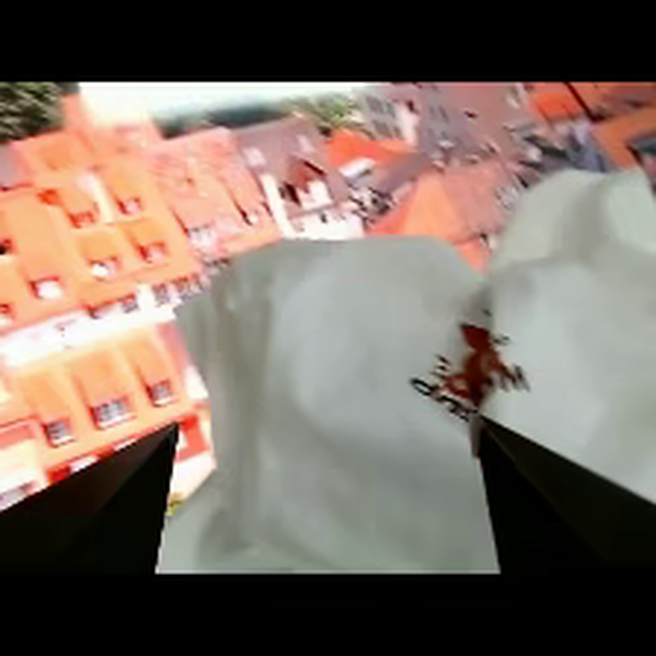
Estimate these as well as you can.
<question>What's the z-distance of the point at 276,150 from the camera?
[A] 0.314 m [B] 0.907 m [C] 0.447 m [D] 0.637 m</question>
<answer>C</answer>
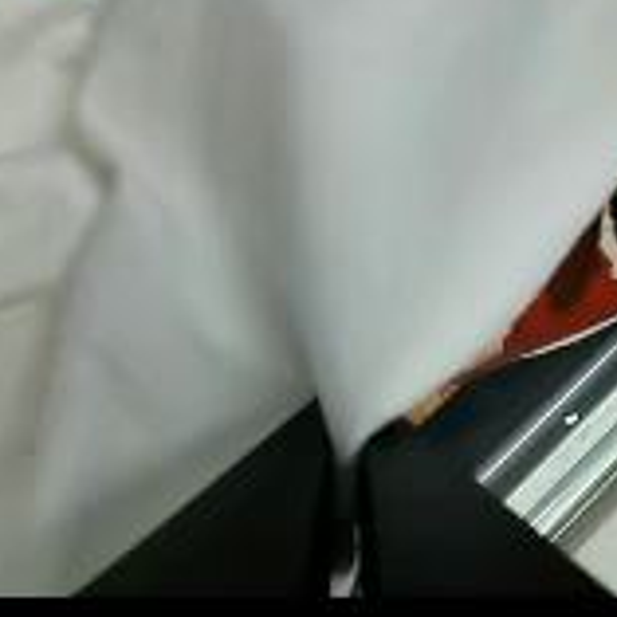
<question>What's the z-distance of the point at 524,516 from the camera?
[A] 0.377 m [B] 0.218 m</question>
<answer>A</answer>
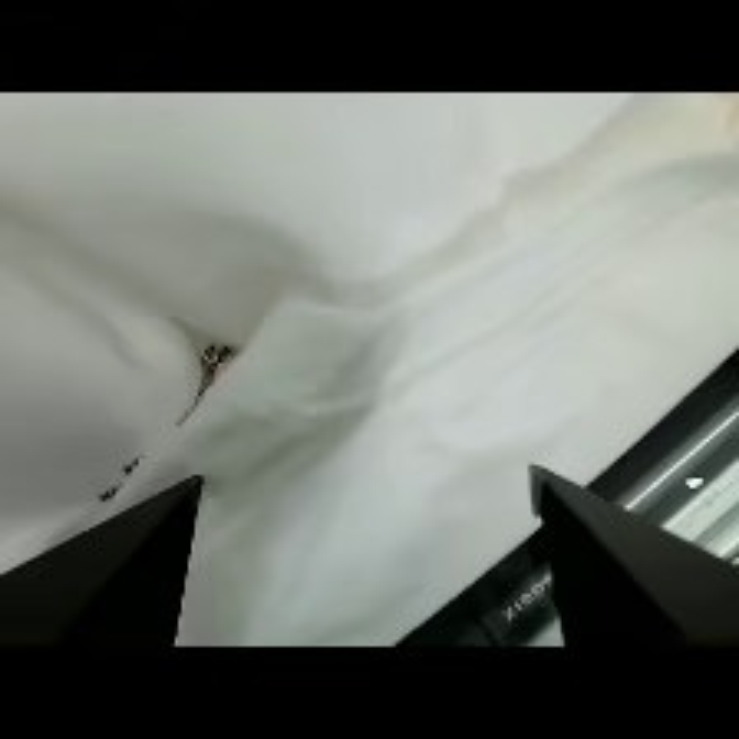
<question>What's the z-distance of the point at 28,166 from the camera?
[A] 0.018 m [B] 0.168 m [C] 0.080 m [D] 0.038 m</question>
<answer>B</answer>
